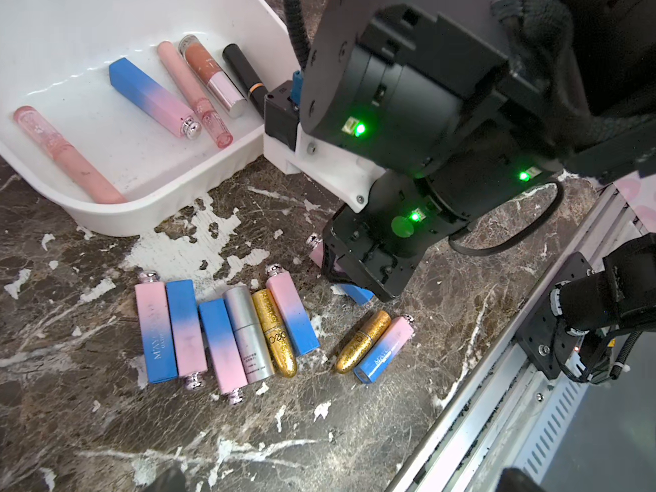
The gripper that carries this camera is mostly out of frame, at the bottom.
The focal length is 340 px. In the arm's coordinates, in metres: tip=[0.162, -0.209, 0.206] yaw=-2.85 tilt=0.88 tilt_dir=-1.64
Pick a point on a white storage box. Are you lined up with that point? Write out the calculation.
White storage box: pixel (11, 50)
Where the gripper would land if lowered vertically: (243, 442)
Error right in the picture ~ -0.193 m
Error up in the picture ~ 0.254 m
Picture right, in the arm's axes = (cos(yaw), sin(yaw)) = (cos(-2.85), sin(-2.85)) = (-0.958, -0.287)
Picture up, in the arm's axes = (-sin(yaw), cos(yaw)) = (0.287, -0.958)
Move = error right * picture right + error up * picture up = -0.193 * (-0.958, -0.287) + 0.254 * (0.287, -0.958) = (0.258, -0.188) m
Goal = tip + move = (0.162, -0.209) + (0.258, -0.188) = (0.420, -0.397) m
Distance to move = sqrt(0.258**2 + (-0.188)**2) = 0.319 m
Lined up (within 0.02 m)? 0.319 >= 0.02, so no
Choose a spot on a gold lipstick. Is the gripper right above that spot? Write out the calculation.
Gold lipstick: pixel (360, 342)
Where the gripper would land if lowered vertically: (243, 442)
Error right in the picture ~ 0.097 m
Error up in the picture ~ 0.079 m
Picture right, in the arm's axes = (cos(yaw), sin(yaw)) = (cos(-2.85), sin(-2.85)) = (-0.958, -0.287)
Picture up, in the arm's axes = (-sin(yaw), cos(yaw)) = (0.287, -0.958)
Move = error right * picture right + error up * picture up = 0.097 * (-0.958, -0.287) + 0.079 * (0.287, -0.958) = (-0.070, -0.104) m
Goal = tip + move = (0.162, -0.209) + (-0.070, -0.104) = (0.092, -0.313) m
Distance to move = sqrt((-0.070)**2 + (-0.104)**2) = 0.125 m
Lined up (within 0.02 m)? 0.125 >= 0.02, so no
